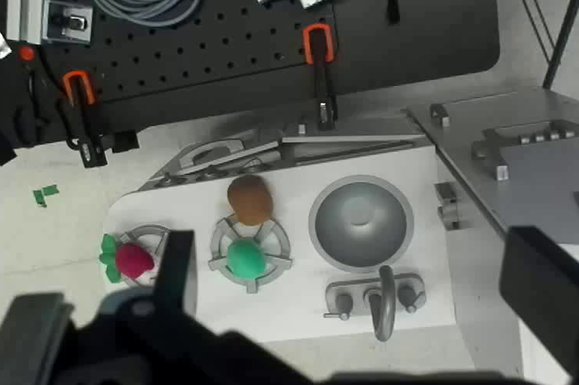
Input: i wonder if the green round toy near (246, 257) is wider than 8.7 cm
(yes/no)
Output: no
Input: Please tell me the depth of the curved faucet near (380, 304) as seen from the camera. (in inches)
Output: 33.8 in, roughly.
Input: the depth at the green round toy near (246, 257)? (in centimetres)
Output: I'd say 85.8 cm.
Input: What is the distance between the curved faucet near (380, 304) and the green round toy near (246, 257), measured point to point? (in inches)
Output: Roughly 8.4 in.
